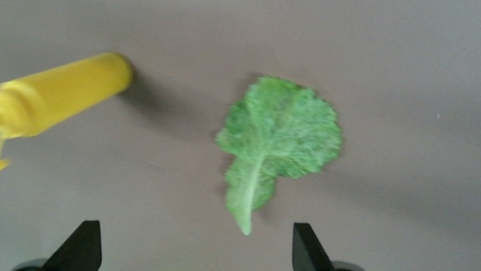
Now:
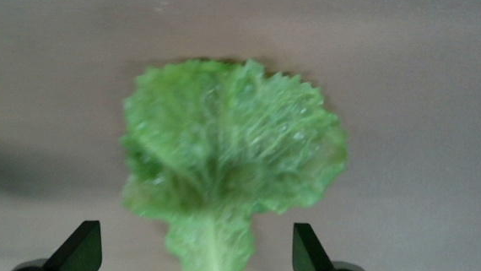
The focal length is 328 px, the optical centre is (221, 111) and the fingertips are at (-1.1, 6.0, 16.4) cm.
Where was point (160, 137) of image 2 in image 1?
[257, 108]
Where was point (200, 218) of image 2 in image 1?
[255, 159]
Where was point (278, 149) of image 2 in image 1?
[306, 136]
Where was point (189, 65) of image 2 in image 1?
[280, 81]
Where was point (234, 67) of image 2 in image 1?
[300, 89]
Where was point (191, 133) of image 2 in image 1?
[269, 112]
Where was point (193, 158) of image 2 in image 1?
[266, 124]
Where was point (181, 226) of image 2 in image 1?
[242, 162]
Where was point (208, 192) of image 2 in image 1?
[265, 145]
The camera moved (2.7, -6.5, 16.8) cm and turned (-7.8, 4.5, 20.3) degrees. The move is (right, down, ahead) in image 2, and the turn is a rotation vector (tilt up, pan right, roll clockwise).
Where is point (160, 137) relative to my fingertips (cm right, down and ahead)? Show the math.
In image 1: (257, 108)
Lens distortion: small
Corrected for the turn = (257, 108) rotated by (7.8, -4.5, -20.3) degrees = (221, 56)
Disparity in y = 56 − 137 = -81 px
Pixels from centre = 56 − 111 = -55 px
Depth = (focal length × move down − pixels from centre × move ahead) ÷ disparity = (328 × (-6.5) − (-55) × 16.8) ÷ (-81) = (-2132 − (-924)) ÷ (-81) = -1208 ÷ (-81) = 14.9 cm
Right of the camera = (x − centre x) × depth ÷ focal length = (160 − 221) × 14.9 ÷ 328 = -2.8 cm
Down from the camera = (y − centre y) × depth ÷ focal length = (137 − 111) × 14.9 ÷ 328 = 1.2 cm
From the fingertips = (right, down, depth) − fingertips = (-2.8, 1.2, 14.9) − (-1.1, 6.0, 16.4) = (-1.7, -4.8, -1.5) cm
Between the fingers? no
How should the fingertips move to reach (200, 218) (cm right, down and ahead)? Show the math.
In image 1: (255, 159)
Lens distortion: small
Corrected for the turn = (255, 159) rotated by (7.8, -4.5, -20.3) degrees = (236, 105)
Disparity in y = 105 − 218 = -113 px
Pixels from centre = 105 − 111 = -6 px
Depth = (focal length × move down − pixels from centre × move ahead) ÷ disparity = (328 × (-6.5) − (-6) × 16.8) ÷ (-113) = (-2132 − (-100.8)) ÷ (-113) = -2031.2 ÷ (-113) = 18.0 cm
Right of the camera = (x − centre x) × depth ÷ focal length = (200 − 221) × 18.0 ÷ 328 = -1.2 cm
Down from the camera = (y − centre y) × depth ÷ focal length = (218 − 111) × 18.0 ÷ 328 = 5.9 cm
From the fingertips = (right, down, depth) − fingertips = (-1.2, 5.9, 18.0) − (-1.1, 6.0, 16.4) = (-0.1, -0.1, 1.6) cm
Between the fingers? no
